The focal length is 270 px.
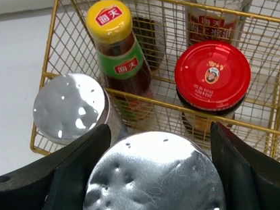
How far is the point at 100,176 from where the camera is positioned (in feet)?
0.323

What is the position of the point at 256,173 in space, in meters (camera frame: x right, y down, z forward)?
(0.034, 0.020, 0.075)

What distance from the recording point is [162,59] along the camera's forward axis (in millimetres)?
384

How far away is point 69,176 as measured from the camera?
90mm

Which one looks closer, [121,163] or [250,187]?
[250,187]

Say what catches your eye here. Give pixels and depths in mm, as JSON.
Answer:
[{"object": "white-blue silver-lidded shaker", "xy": [155, 201], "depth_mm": 94}]

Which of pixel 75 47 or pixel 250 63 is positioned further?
pixel 75 47

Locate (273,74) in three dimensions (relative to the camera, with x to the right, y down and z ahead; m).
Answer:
(0.205, -0.047, 0.389)

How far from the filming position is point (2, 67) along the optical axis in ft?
1.556

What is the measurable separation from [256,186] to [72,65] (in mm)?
422

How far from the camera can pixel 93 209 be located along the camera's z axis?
96 millimetres

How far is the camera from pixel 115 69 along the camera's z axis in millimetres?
233

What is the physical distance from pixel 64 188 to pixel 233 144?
64 millimetres

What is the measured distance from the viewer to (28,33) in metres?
0.494

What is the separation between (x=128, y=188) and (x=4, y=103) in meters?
0.411

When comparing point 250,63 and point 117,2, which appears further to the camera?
point 250,63

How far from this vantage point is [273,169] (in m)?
0.078

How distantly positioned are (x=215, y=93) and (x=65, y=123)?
0.401ft
